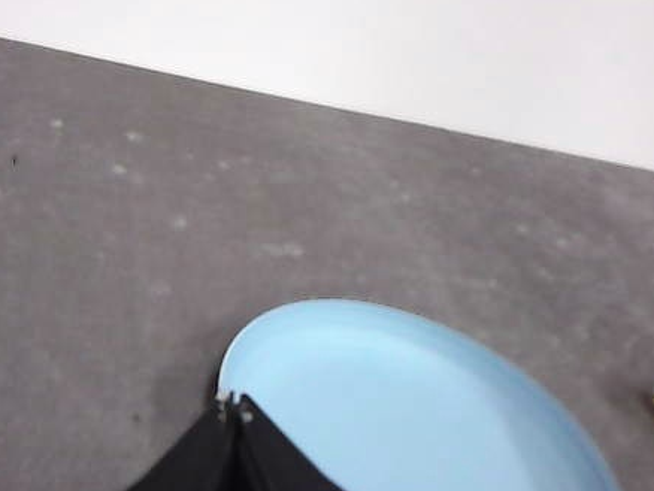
Q: What left/right and up/down correction puts the plate located at column 432, row 430 dead ahead of the jaws?
(A) 11 centimetres to the right and 13 centimetres down (B) 11 centimetres to the right and 13 centimetres up (C) 11 centimetres to the left and 13 centimetres down (D) 11 centimetres to the left and 13 centimetres up
A: (A) 11 centimetres to the right and 13 centimetres down
Q: how far forward must the claw go to be level with the plate located at column 432, row 430
(A) 43 centimetres (B) 20 centimetres
A: (B) 20 centimetres
